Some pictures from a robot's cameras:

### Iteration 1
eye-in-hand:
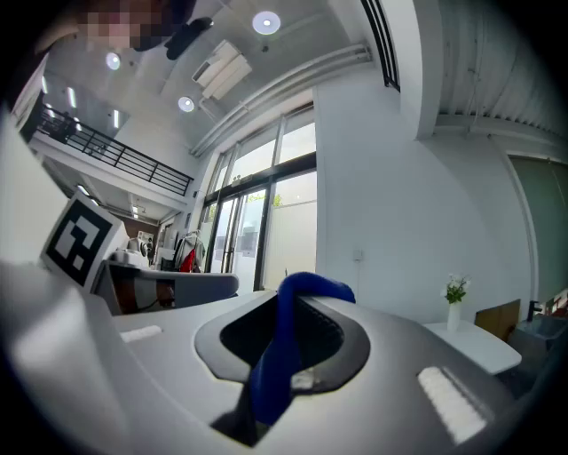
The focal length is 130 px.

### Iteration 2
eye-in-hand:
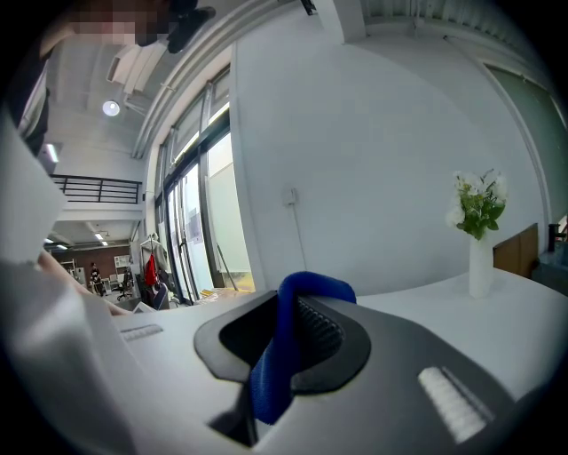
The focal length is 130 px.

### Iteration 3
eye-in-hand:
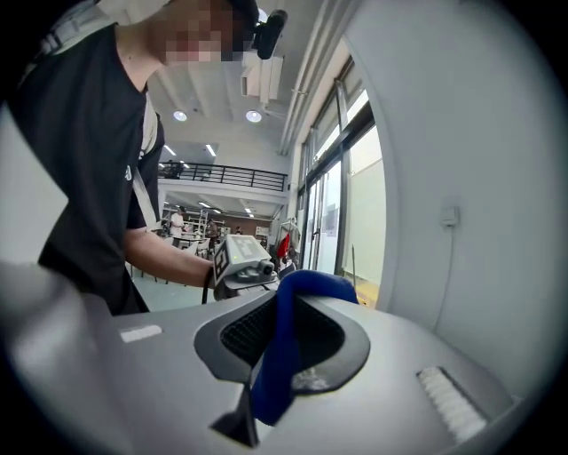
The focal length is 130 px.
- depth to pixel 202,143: 13.9 feet
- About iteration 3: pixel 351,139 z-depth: 5.0 feet
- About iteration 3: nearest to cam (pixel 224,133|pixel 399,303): pixel 399,303
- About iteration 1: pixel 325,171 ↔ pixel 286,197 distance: 2.5 feet
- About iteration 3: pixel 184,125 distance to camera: 12.5 feet
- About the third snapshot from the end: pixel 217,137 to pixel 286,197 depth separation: 5.3 feet
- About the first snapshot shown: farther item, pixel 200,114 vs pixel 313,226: pixel 200,114
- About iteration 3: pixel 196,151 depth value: 14.5 feet
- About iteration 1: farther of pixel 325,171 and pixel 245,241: pixel 245,241
